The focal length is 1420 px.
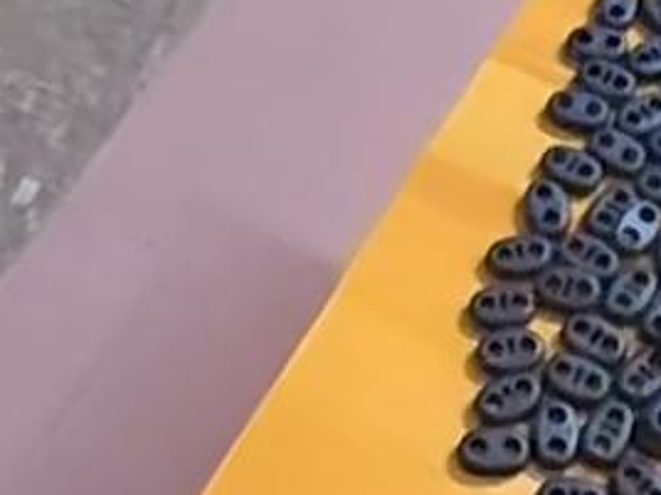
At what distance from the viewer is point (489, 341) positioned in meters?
0.451

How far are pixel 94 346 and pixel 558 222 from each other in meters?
0.661

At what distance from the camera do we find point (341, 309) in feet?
1.505

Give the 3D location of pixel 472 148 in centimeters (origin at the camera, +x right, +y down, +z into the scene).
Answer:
(4.9, -3.4, 48.6)

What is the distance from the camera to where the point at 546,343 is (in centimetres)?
44.9

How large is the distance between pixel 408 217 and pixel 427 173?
0.77 inches

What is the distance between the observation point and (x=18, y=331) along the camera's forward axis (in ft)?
3.444

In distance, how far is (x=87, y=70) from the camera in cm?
117.3

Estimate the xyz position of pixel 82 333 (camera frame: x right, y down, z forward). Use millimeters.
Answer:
(-181, 63, 1070)

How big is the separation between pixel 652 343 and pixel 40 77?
811 millimetres

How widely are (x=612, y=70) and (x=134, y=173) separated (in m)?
0.632

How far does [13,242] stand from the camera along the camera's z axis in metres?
1.064

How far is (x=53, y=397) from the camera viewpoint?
41.61 inches

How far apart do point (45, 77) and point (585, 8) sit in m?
0.729

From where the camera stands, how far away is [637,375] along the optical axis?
439 mm

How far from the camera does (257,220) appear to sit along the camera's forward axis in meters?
1.125

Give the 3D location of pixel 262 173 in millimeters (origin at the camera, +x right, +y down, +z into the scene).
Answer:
(-52, -58, 1127)
